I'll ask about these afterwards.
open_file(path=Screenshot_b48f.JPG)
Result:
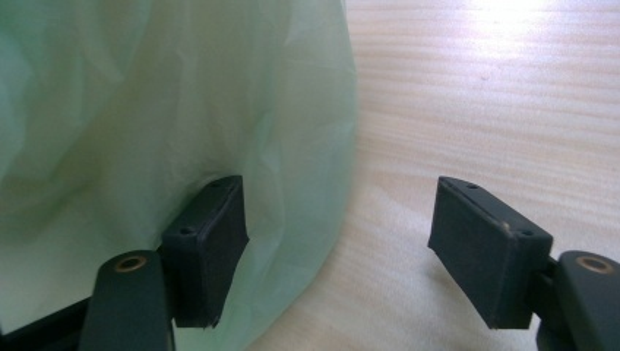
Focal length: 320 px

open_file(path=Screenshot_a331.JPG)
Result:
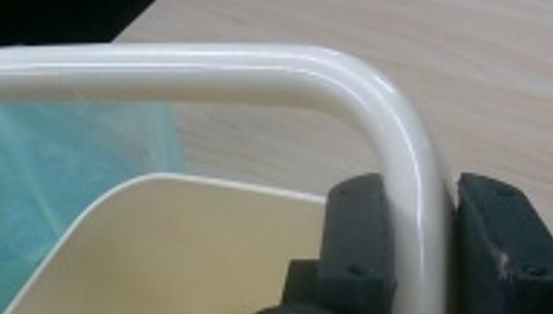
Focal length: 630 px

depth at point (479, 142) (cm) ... 34.3
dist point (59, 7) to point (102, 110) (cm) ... 101.0
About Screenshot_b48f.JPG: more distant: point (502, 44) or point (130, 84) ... point (502, 44)
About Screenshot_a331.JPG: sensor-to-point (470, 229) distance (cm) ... 8.7
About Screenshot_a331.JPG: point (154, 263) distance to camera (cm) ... 22.0
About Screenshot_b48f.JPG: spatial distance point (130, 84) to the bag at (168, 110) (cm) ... 1.0
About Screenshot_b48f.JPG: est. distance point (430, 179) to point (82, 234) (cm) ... 12.3
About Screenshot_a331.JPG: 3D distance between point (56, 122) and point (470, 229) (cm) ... 25.2
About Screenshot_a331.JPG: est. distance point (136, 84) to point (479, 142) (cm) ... 25.4
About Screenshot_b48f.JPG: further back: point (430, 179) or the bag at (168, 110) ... point (430, 179)
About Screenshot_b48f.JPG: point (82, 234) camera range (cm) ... 7.9
